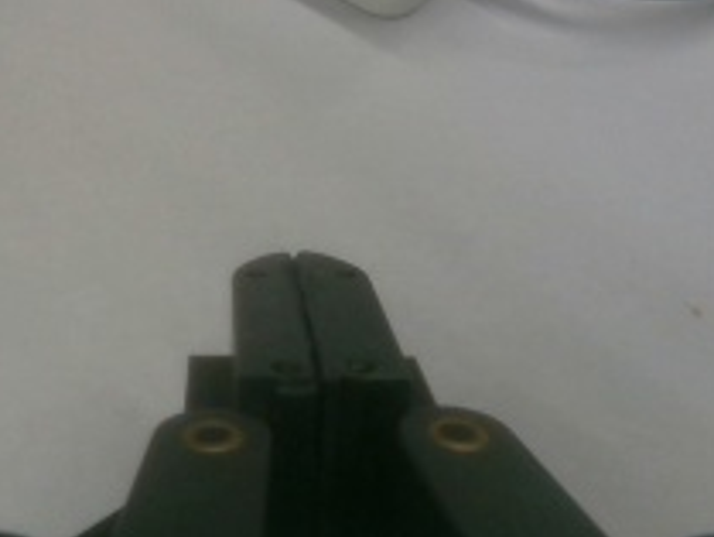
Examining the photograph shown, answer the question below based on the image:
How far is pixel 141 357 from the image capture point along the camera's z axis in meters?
0.157

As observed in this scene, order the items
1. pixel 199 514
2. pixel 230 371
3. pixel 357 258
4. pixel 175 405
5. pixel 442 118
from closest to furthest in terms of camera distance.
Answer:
pixel 199 514
pixel 230 371
pixel 175 405
pixel 357 258
pixel 442 118

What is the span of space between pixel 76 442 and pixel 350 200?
0.282ft

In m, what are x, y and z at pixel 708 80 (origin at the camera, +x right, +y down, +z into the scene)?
(0.094, -0.051, 0.221)

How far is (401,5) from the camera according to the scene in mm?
211

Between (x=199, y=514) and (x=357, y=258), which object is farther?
(x=357, y=258)

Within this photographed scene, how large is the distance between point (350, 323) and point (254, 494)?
0.033 metres

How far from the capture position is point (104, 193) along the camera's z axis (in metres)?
0.175

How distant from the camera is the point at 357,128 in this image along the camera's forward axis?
0.196 m

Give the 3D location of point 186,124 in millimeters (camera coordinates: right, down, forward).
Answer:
(-45, -37, 188)

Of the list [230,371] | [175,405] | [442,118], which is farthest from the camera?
[442,118]

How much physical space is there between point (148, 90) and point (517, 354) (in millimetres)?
114

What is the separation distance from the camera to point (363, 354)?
87 mm

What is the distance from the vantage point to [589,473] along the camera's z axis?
0.162m

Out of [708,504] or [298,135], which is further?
[298,135]

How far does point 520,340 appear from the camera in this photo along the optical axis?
175 millimetres

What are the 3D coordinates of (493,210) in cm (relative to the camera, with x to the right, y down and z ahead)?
(3.2, -1.4, 19.0)

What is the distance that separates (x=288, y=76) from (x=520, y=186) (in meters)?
0.067

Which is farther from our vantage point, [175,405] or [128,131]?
[128,131]

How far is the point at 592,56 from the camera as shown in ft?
0.721

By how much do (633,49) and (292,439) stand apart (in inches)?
7.20

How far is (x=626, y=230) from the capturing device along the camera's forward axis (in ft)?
0.633
